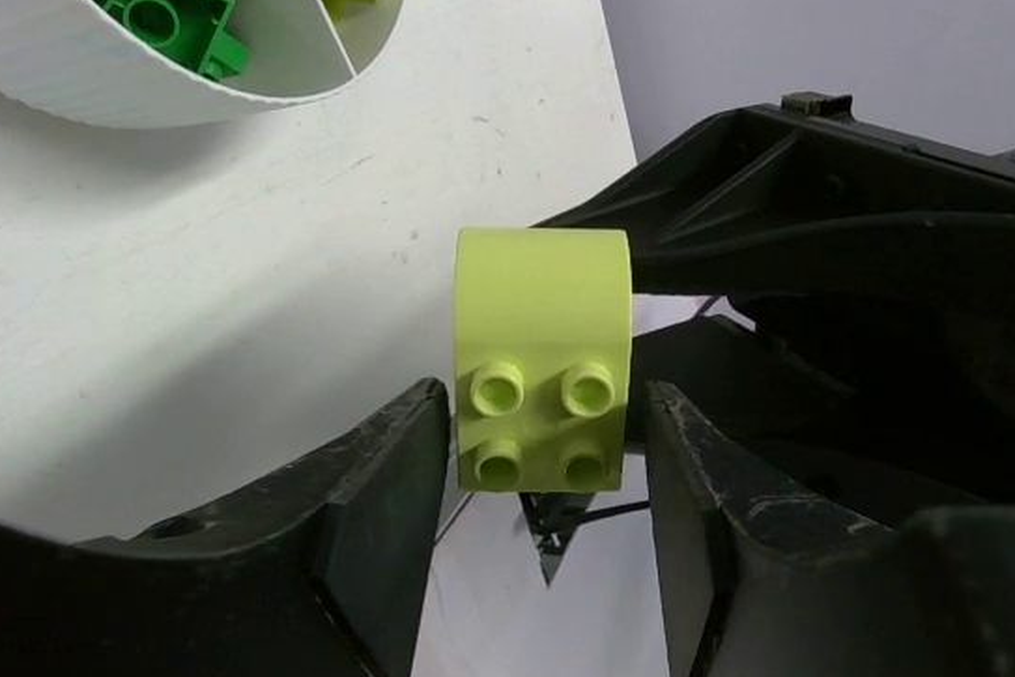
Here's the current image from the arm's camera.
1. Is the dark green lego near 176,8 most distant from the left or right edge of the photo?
right
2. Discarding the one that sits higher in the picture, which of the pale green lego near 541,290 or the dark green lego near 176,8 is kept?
the pale green lego
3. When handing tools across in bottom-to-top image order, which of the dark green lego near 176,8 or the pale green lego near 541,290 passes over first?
the pale green lego
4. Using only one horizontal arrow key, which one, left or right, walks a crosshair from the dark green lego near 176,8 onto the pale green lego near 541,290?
right
